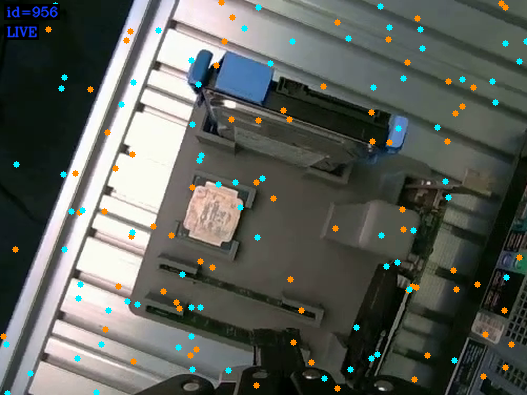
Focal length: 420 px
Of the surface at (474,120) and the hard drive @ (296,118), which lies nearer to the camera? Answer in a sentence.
Comparing the surface at (474,120) with the hard drive @ (296,118), the nearer to the camera is the hard drive @ (296,118).
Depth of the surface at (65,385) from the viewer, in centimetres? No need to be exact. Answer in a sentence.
The estimated depth of the surface at (65,385) from the camera is 36 centimeters.
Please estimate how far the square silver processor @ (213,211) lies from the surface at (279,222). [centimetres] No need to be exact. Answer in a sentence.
The segment joining the square silver processor @ (213,211) and the surface at (279,222) has a length of 6 centimeters.
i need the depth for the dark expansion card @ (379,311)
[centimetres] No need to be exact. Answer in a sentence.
The dark expansion card @ (379,311) has a depth from the camera of 30 centimeters.
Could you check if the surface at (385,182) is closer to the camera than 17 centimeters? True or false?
false
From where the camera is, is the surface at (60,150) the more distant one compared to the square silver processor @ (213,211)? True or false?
true
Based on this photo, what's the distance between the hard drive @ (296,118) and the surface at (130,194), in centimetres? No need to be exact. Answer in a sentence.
A string stretched from the hard drive @ (296,118) to the surface at (130,194) would measure 21 centimeters.
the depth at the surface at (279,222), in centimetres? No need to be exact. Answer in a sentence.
As far as I can tell, the surface at (279,222) is 36 centimeters from the camera.
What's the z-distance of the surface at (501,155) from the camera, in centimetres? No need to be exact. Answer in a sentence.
The depth at the surface at (501,155) is 38 centimeters.
